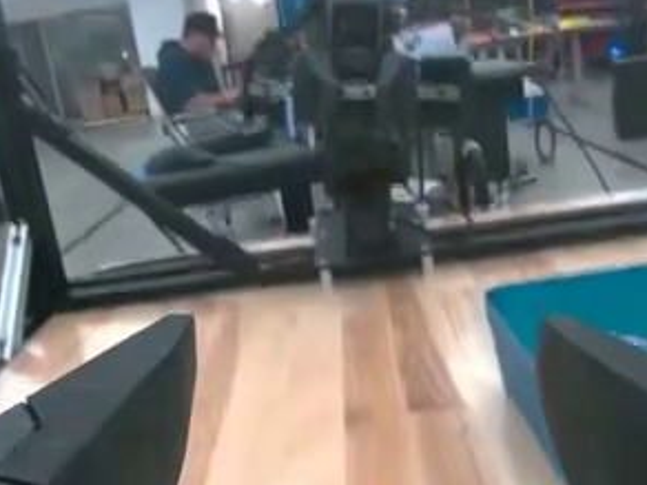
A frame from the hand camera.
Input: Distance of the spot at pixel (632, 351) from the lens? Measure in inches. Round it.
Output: 4
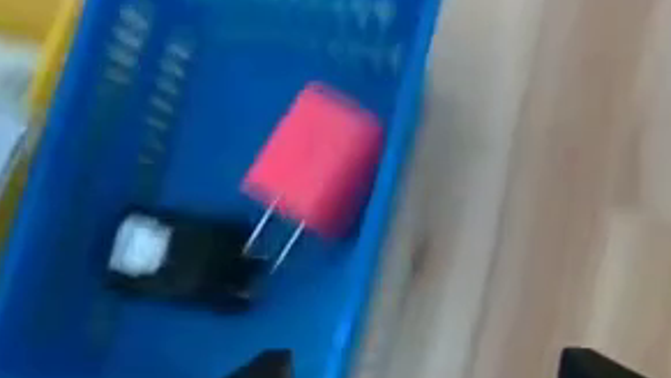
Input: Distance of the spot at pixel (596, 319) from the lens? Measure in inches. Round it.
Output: 9
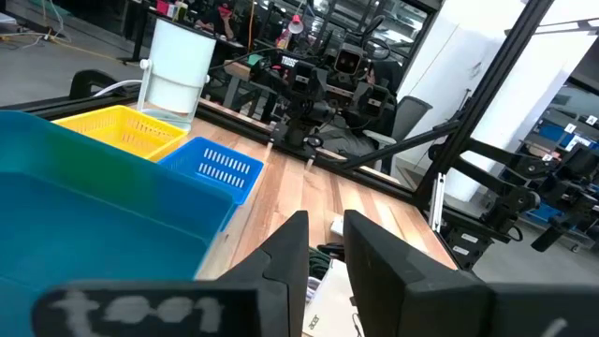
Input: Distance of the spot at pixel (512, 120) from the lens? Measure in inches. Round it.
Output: 128
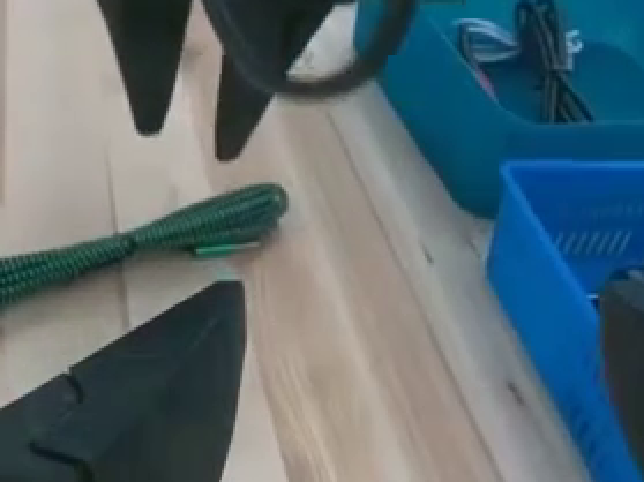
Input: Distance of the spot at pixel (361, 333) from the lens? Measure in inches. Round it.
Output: 12
